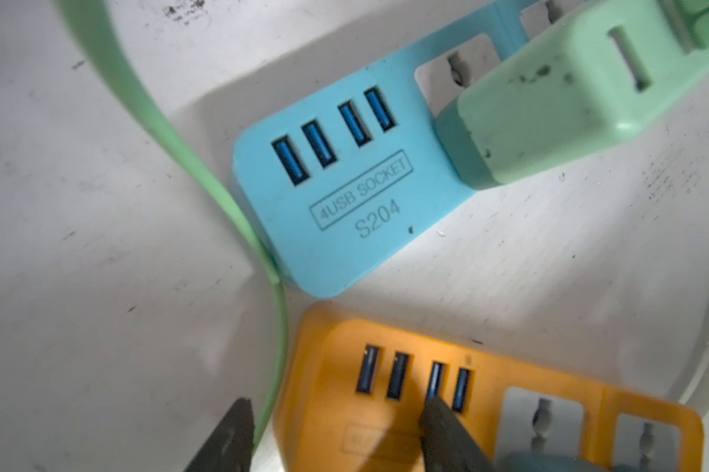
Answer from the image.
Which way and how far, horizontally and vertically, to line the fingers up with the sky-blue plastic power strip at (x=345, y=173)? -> 0.3 cm to the right / 5.7 cm up
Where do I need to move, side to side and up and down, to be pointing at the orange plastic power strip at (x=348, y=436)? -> 0.4 cm to the right / 0.3 cm down
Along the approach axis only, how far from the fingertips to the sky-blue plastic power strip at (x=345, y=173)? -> Approx. 2.8 cm
